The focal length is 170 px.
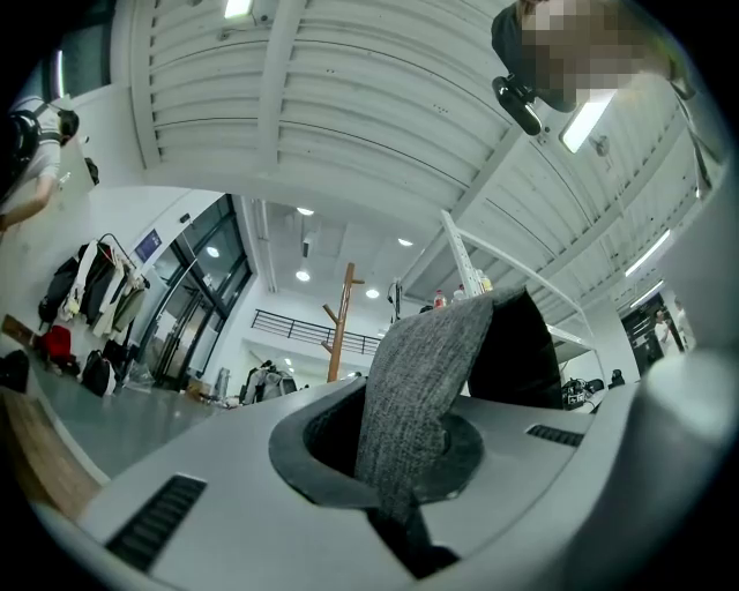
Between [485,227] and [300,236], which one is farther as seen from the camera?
[300,236]

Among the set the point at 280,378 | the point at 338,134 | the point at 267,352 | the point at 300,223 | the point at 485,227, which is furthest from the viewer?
the point at 267,352

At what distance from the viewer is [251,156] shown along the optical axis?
1277 millimetres

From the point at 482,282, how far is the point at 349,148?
5.051 ft

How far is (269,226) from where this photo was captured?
445.6 centimetres

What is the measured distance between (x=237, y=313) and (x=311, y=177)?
5113mm

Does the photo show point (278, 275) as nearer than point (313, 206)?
No

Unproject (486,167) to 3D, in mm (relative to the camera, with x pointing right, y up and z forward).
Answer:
(1083, 1163, 1222)

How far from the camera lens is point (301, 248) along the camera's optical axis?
516.0 cm

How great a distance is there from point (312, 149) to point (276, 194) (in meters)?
0.53

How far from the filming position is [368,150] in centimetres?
128.4

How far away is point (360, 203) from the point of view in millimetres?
1463

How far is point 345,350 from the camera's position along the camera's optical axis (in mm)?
6087

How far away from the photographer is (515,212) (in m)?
1.52

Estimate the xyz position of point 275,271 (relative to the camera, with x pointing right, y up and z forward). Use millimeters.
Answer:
(-3546, 825, 6106)

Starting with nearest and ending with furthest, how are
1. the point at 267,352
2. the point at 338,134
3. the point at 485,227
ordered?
the point at 338,134 → the point at 485,227 → the point at 267,352

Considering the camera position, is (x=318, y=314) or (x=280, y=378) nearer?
(x=280, y=378)

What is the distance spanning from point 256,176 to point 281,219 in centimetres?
347.5

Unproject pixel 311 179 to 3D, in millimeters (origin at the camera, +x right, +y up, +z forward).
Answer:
(-534, 1053, 1395)

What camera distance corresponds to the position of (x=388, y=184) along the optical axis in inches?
60.12

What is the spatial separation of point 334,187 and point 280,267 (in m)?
5.23

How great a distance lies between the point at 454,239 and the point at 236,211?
496.0 centimetres

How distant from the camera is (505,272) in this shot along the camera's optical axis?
961mm
